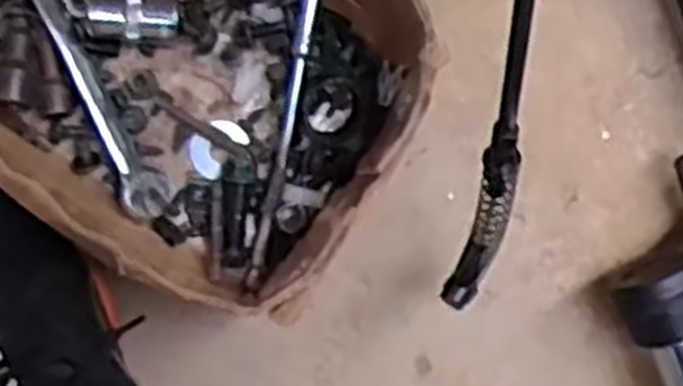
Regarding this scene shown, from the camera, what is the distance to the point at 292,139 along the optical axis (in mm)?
454

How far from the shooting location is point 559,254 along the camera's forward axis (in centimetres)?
47.6

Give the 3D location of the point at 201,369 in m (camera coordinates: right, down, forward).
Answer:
(-0.065, 0.081, 0.457)

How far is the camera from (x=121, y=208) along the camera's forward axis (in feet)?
1.457

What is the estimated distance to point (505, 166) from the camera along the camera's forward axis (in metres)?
0.327

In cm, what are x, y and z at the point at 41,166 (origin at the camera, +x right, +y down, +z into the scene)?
(-13.2, -1.2, 43.9)

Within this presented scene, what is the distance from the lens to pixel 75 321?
39.2 cm

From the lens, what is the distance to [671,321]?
439 millimetres

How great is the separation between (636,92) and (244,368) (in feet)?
0.740

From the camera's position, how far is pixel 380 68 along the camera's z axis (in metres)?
0.458

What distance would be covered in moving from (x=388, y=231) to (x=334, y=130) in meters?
0.054

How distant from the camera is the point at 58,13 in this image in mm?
442

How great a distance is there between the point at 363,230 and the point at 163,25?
0.130 meters

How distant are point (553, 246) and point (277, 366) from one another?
0.142 meters

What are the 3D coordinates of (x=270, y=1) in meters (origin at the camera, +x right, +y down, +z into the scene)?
(-0.031, -0.083, 0.445)

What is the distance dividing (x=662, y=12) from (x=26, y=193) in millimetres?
303

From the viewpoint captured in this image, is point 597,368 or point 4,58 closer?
point 4,58

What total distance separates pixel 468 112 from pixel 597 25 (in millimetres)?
71

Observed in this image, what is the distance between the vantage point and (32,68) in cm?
44.2
